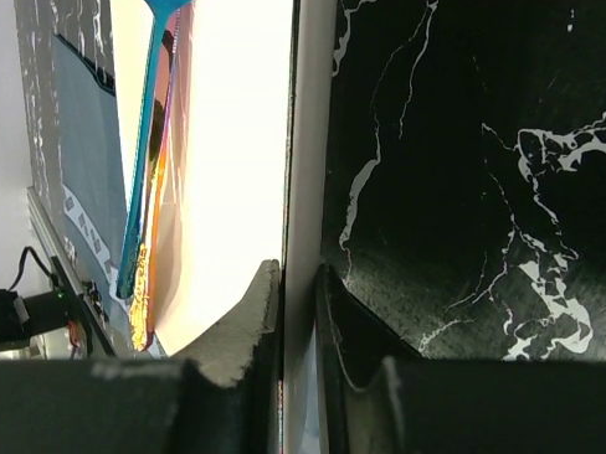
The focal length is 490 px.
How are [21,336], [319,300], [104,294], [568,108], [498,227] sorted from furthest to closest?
[21,336] → [104,294] → [498,227] → [568,108] → [319,300]

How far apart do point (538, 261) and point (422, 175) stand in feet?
0.170

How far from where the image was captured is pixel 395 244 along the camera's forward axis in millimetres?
203

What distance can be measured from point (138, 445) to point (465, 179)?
0.157m

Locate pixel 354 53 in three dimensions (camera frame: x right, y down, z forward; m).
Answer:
(0.021, -0.072, 0.199)

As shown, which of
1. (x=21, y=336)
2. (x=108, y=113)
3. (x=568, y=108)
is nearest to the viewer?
(x=568, y=108)

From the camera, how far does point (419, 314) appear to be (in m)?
0.200

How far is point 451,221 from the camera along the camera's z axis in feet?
0.585

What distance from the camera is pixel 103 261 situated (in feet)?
1.899

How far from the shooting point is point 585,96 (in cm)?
13.4

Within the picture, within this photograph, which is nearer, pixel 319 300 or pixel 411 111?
pixel 319 300

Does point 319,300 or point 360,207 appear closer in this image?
point 319,300

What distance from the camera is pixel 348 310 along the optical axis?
10.4 cm

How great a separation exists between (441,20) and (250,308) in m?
0.121

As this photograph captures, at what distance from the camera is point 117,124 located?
1.419ft

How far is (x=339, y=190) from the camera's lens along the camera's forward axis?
223 millimetres

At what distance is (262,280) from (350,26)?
12.3 cm

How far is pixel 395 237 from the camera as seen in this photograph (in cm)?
20.2

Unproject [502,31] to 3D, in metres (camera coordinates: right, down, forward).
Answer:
(0.062, -0.061, 0.148)

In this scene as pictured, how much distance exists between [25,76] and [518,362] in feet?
2.916

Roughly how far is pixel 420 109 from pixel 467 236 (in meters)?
0.050

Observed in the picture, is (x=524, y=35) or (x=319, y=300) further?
(x=524, y=35)

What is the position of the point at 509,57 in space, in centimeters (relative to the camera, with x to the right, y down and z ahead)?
(6.4, -5.3, 14.8)
